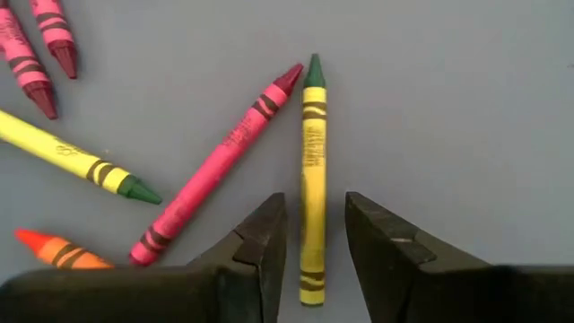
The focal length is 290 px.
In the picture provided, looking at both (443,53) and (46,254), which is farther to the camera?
(443,53)

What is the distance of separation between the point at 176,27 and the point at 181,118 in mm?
36

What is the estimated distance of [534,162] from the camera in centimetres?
11.7

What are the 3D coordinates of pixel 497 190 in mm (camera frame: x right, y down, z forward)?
(84, 12, 115)

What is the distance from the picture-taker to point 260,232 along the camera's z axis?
0.07m

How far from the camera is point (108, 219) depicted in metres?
0.10

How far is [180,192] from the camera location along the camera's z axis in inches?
4.04

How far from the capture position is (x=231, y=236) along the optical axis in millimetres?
72

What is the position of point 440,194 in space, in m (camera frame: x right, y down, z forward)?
(0.061, 0.013, 0.114)

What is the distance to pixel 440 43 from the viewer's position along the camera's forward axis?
0.389ft

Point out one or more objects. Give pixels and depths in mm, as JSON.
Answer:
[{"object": "red-pink crayon", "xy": [220, 166], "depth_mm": 102}]

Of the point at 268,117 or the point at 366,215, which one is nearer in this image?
the point at 366,215

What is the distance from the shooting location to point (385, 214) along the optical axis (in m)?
0.08

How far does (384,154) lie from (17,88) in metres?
0.14

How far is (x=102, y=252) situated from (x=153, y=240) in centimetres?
2.2

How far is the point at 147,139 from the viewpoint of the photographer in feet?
0.35

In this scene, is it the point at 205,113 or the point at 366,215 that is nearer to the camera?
the point at 366,215

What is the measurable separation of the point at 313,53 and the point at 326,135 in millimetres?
33
